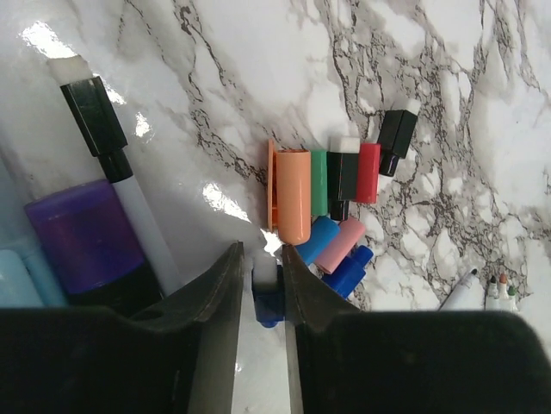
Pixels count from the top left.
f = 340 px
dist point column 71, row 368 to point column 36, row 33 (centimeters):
11.6
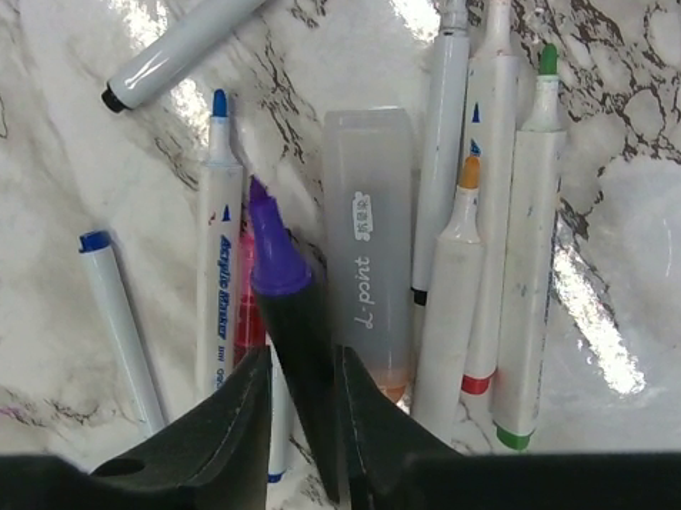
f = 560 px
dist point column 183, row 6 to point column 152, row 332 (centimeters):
10.1
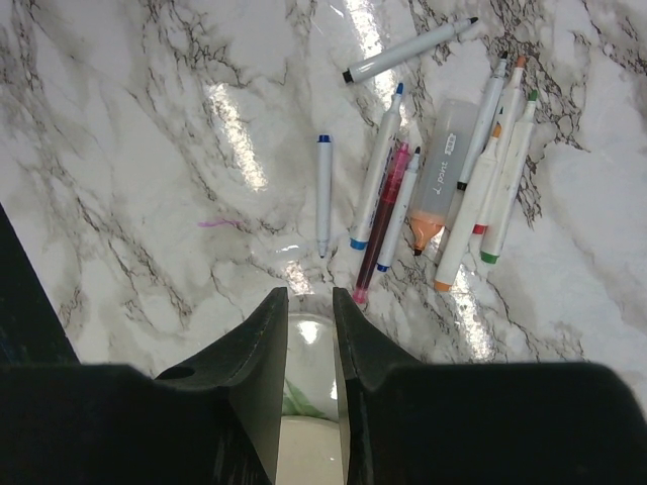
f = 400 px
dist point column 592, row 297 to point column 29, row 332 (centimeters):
44.6
